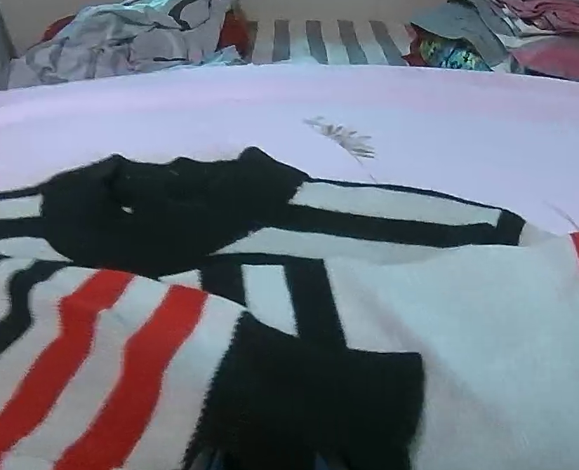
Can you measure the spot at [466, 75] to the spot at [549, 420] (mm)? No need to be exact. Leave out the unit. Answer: 359
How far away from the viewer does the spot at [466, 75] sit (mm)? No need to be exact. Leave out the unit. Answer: 441
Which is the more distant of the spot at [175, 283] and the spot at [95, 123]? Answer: spot at [95, 123]
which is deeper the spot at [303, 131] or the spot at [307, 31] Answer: spot at [307, 31]
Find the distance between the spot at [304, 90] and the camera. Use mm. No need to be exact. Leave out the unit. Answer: 413
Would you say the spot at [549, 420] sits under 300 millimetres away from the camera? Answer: Yes.
